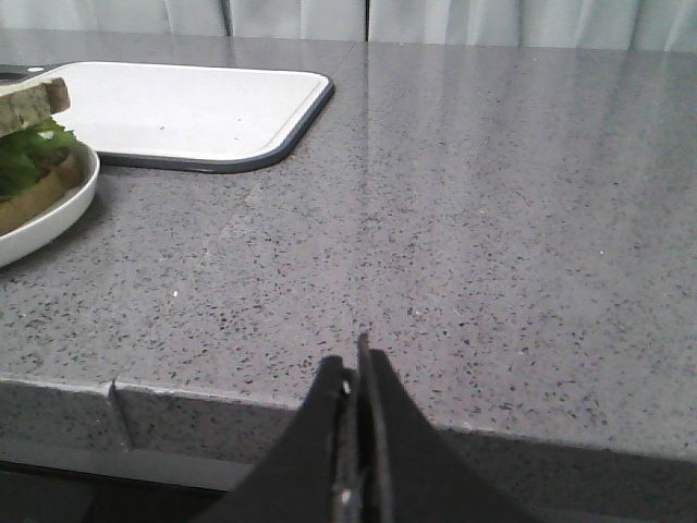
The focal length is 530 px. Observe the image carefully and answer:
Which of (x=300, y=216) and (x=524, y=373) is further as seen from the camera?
(x=300, y=216)

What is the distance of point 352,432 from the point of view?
3.71 inches

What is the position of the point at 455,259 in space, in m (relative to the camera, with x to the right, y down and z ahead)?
(0.058, 0.006, 0.281)

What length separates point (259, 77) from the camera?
0.548 meters

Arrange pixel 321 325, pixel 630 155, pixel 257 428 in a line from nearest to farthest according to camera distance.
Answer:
pixel 257 428 → pixel 321 325 → pixel 630 155

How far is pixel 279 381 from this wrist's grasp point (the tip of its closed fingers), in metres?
0.099

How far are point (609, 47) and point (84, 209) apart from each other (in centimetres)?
65.2

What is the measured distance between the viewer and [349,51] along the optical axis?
676mm

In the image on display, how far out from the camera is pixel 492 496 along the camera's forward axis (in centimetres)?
6.5

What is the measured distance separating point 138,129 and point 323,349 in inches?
11.29

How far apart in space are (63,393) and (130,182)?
0.184 meters

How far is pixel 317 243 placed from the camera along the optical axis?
294 millimetres

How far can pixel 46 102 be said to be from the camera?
307 mm

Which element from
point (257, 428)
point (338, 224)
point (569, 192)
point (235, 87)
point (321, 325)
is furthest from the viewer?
point (235, 87)

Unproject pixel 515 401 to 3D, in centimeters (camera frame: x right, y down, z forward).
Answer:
(6.3, 5.7, 20.0)

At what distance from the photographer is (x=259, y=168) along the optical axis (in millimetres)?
377

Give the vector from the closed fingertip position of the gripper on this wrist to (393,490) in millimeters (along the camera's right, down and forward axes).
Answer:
(3, -2, -50)

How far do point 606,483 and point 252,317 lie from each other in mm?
152

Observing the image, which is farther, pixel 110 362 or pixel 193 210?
pixel 193 210

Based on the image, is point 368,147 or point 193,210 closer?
point 193,210

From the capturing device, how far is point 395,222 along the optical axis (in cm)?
31.3

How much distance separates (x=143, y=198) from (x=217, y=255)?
88mm

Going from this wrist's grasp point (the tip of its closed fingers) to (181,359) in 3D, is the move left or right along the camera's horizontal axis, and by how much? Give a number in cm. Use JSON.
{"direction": "left", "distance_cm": 7.0}

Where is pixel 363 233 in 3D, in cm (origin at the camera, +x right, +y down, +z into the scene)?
(1.0, -0.9, 30.3)

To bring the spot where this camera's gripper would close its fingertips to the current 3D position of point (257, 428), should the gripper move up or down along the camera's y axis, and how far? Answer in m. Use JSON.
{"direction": "down", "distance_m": 0.037}

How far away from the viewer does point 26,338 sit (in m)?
0.231

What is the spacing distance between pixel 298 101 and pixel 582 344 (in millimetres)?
339
